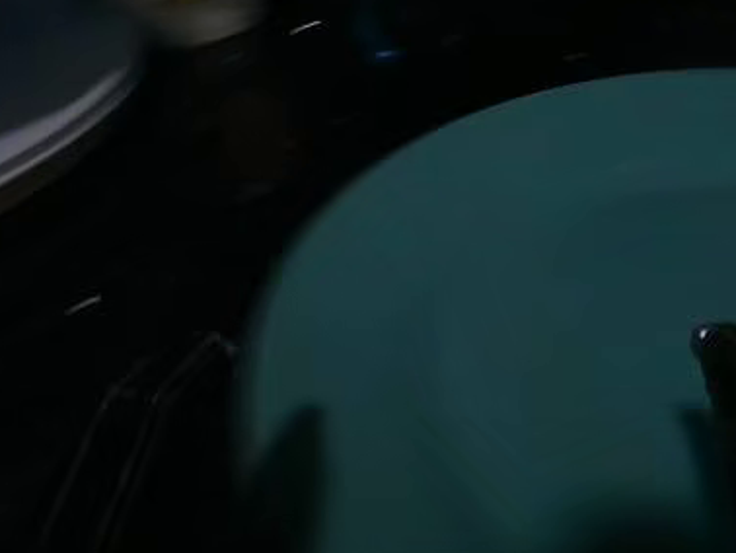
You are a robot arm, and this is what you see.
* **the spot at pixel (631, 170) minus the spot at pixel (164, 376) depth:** 11.6 cm
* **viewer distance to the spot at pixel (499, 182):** 20.0 cm
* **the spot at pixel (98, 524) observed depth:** 7.4 cm
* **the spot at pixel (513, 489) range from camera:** 13.2 cm
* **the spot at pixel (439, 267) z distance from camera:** 17.7 cm
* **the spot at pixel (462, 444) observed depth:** 14.0 cm
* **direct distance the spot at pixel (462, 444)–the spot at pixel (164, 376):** 6.5 cm
